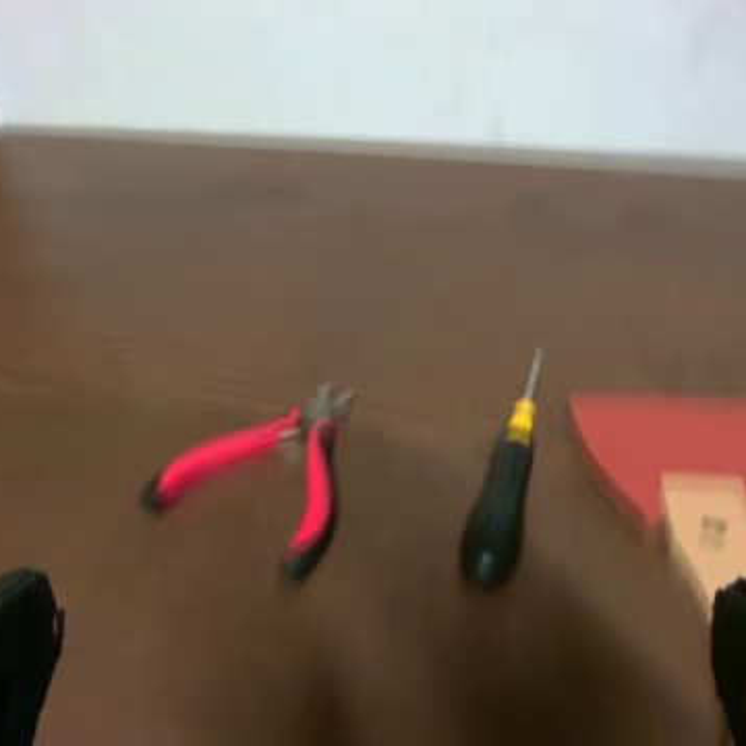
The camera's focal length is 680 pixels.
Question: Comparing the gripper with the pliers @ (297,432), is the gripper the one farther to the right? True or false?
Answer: True.

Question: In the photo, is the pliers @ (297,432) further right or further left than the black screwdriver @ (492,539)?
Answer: left

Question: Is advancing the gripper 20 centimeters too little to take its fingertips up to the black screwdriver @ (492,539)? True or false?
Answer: False.

